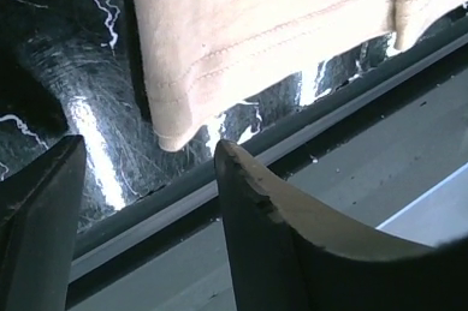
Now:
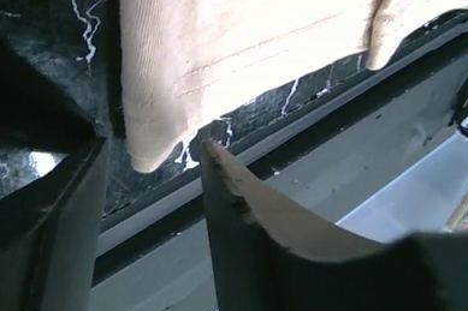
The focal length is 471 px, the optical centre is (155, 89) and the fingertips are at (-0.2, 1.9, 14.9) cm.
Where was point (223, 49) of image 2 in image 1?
[238, 33]
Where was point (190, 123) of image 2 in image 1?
[212, 104]
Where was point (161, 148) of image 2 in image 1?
[184, 127]
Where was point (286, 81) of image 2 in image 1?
[310, 64]
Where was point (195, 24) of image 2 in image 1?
[206, 10]
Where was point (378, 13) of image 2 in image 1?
out of view
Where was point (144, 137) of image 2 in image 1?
[166, 116]
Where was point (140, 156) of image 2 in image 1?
[165, 135]
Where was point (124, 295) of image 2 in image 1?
[168, 280]
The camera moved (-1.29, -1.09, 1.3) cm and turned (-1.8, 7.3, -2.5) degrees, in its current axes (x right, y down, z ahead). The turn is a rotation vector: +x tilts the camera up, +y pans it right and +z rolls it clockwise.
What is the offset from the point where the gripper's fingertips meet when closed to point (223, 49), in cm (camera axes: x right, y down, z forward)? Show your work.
In image 1: (238, 33)
Lens distortion: small
Corrected for the turn = (238, 33) rotated by (1.8, -7.3, 2.5) degrees = (180, 21)
Disparity in x = 180 - 223 = -43 px
Pixels from centre = 180 - 155 = 25 px
Depth = (focal length * move right - pixels from centre * move ahead) / disparity = (471 * (-1.29) - 25 * 1.3) / (-43) = (-607.59 - 32.5) / (-43) = -640.09 / (-43) = 14.9 cm
Right of the camera = (x - centre x) * depth / focal length = (223 - 155) * 14.9 / 471 = 2.2 cm
Down from the camera = (y - centre y) * depth / focal length = (49 - 89) * 14.9 / 471 = -1.3 cm
Offset = (right, down, depth) - fingertips = (2.2, -1.3, 14.9) - (-0.2, 1.9, 14.9) = (2.4, -3.2, 0.0) cm
Between the fingers? no
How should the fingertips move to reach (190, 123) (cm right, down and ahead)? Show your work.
In image 1: (212, 104)
Lens distortion: small
Corrected for the turn = (212, 104) rotated by (1.8, -7.3, 2.5) degrees = (151, 90)
Disparity in x = 151 - 190 = -39 px
Pixels from centre = 151 - 155 = -4 px
Depth = (focal length * move right - pixels from centre * move ahead) / disparity = (471 * (-1.29) - (-4) * 1.3) / (-39) = (-607.59 - (-5.2)) / (-39) = -602.39 / (-39) = 15.4 cm
Right of the camera = (x - centre x) * depth / focal length = (190 - 155) * 15.4 / 471 = 1.1 cm
Down from the camera = (y - centre y) * depth / focal length = (123 - 89) * 15.4 / 471 = 1.1 cm
Offset = (right, down, depth) - fingertips = (1.1, 1.1, 15.4) - (-0.2, 1.9, 14.9) = (1.3, -0.8, 0.5) cm
Between the fingers? maybe
